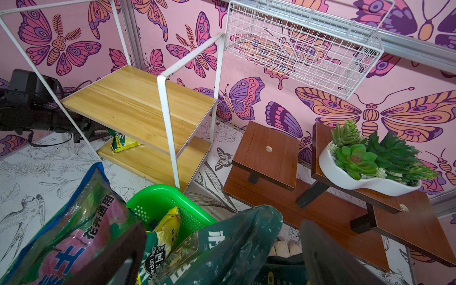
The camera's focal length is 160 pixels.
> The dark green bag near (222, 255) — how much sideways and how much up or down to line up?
Left: 0.2 centimetres, down: 6.7 centimetres.
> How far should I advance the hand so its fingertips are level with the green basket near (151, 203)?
Approximately 21.3 centimetres.
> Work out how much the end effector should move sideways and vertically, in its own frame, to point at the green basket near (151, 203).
Left: 17.5 centimetres, down: 20.8 centimetres.
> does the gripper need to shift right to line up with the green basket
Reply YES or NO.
NO.
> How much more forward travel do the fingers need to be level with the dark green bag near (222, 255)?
Approximately 2.5 centimetres.
